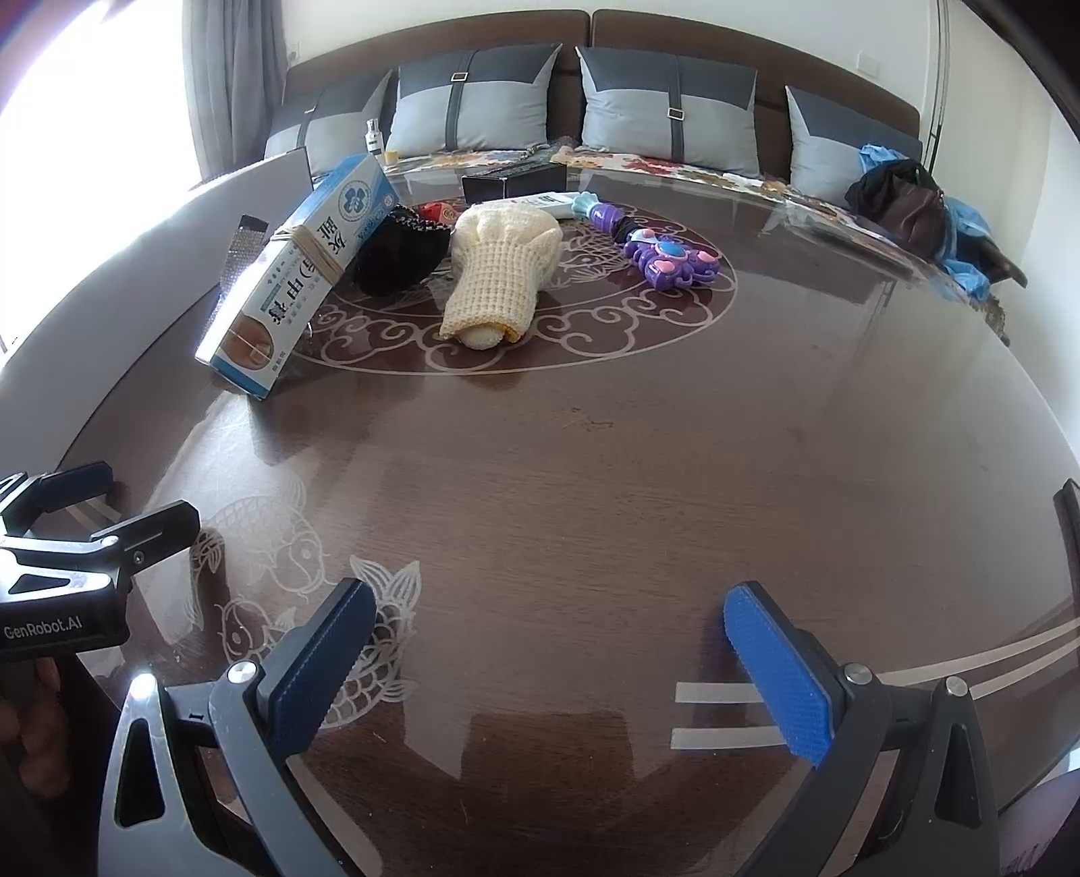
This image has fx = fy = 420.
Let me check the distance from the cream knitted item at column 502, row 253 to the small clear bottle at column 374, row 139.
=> About 116.5 centimeters
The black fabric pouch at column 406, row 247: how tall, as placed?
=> About 4.6 centimeters
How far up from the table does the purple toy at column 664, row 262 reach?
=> About 2.3 centimeters
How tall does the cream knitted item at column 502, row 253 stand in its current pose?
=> About 4.7 centimeters
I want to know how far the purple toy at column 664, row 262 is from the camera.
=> About 22.0 centimeters
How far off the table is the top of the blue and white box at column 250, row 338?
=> About 8.4 centimeters
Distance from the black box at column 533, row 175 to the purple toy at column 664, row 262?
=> About 21.9 centimeters
